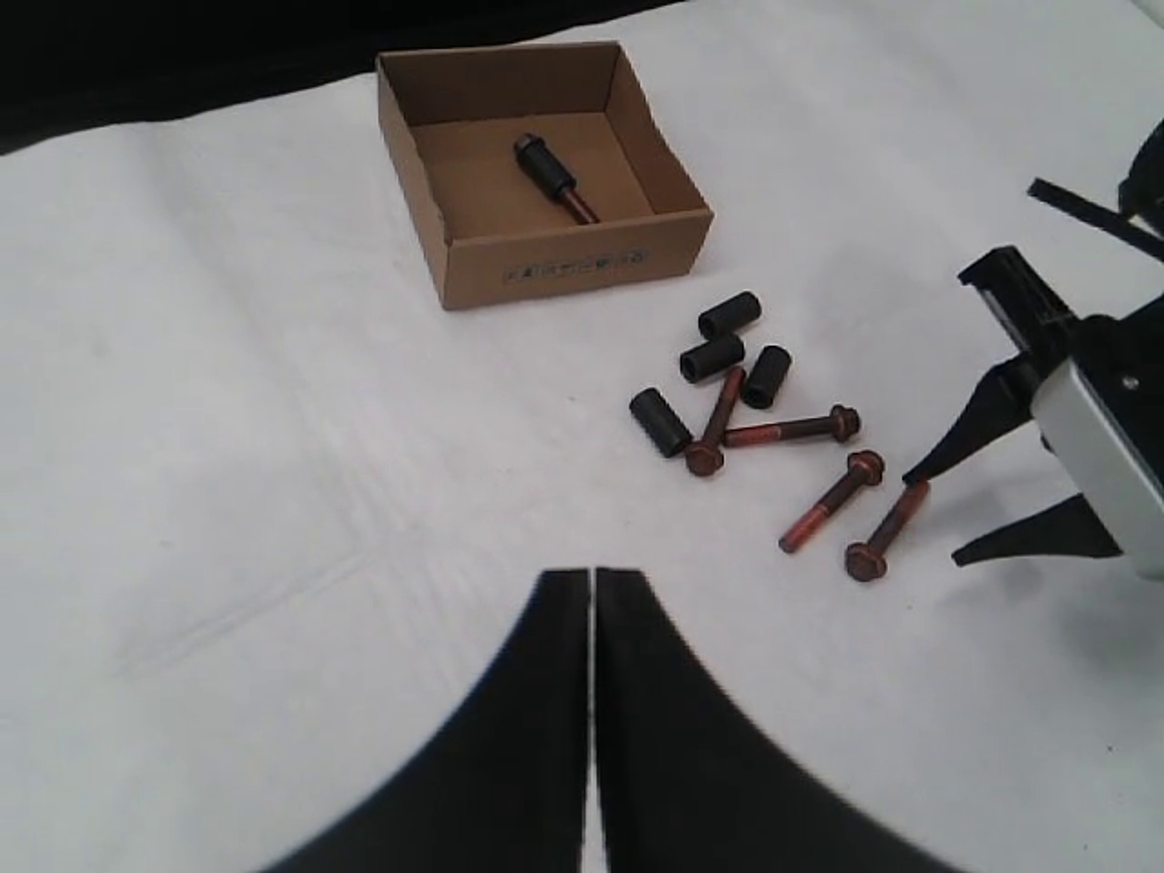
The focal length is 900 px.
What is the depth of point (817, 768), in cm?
38.0
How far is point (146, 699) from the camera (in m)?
0.349
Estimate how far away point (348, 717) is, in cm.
35.8
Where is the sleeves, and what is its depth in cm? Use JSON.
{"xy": [728, 315], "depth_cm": 48.6}
